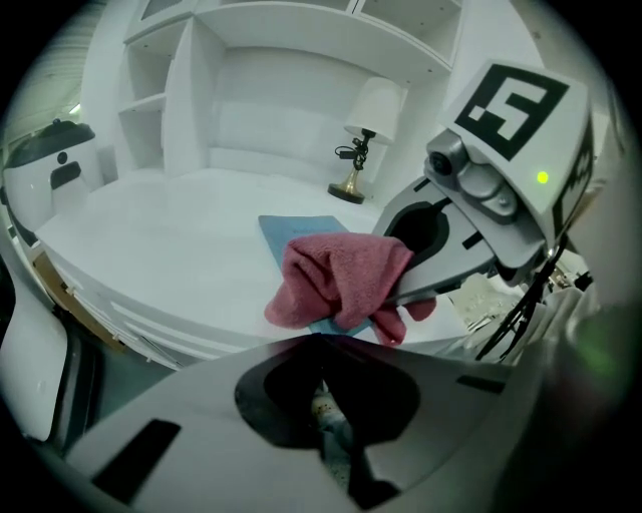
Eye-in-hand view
Could you check if the point at 363,208 is closer to the camera than 0.3 m?
No

Calculate the distance from the point at 354,196 to the point at 204,166. I need it in metres.
Estimated: 0.594 m.

How far off is the point at 272,148 from the point at 363,208 in metres?
Roughly 0.429 m.

Which one is more in the foreground, the point at 197,243 or the point at 400,136?
The point at 197,243 is closest.

What's the z-distance of the point at 272,148 from the camera in metres?
That's 0.506 m.

